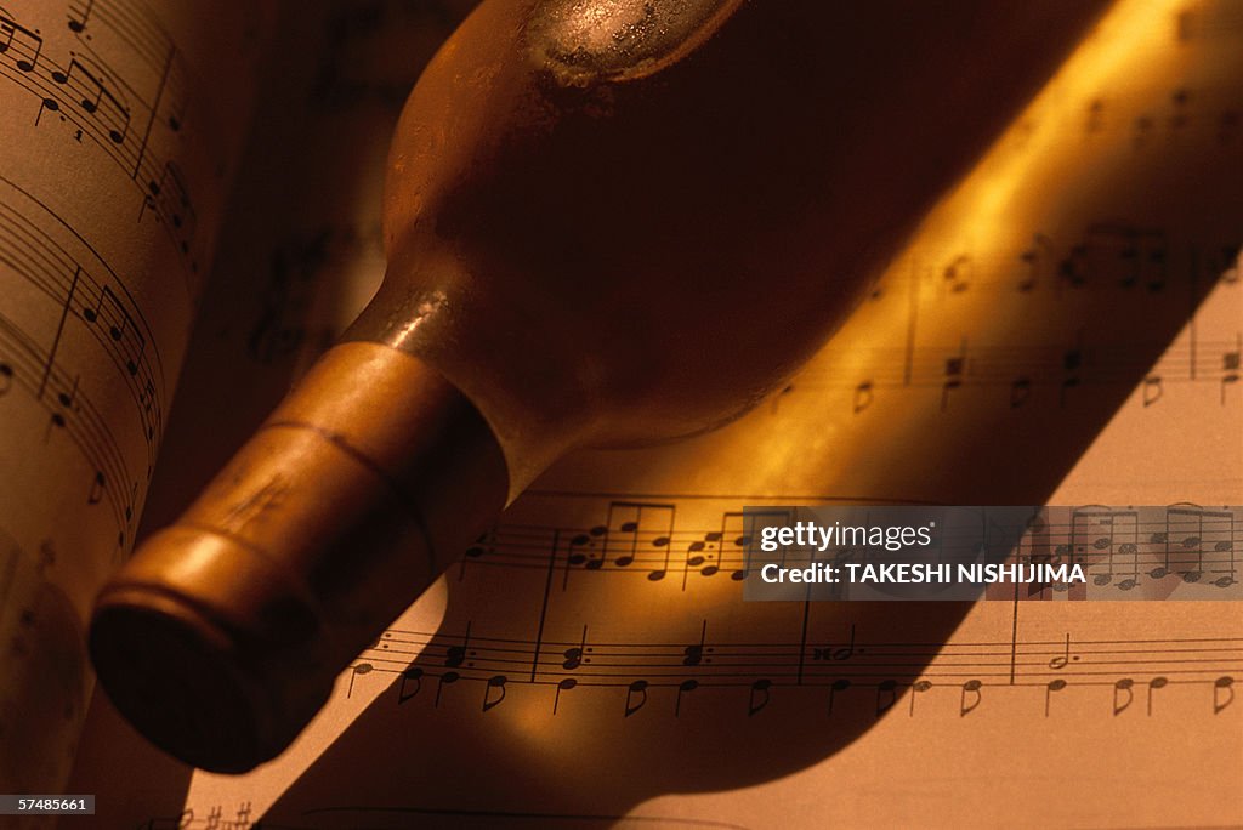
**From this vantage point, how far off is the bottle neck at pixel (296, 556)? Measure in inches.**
12.2 in

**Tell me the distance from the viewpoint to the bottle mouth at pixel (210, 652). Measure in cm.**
30.6 cm

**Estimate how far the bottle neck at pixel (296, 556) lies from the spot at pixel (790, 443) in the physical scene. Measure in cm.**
10.0 cm

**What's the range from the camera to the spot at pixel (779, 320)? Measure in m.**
0.348 m

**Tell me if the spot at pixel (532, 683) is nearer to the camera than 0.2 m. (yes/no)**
no

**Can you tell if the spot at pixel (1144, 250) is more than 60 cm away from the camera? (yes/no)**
no

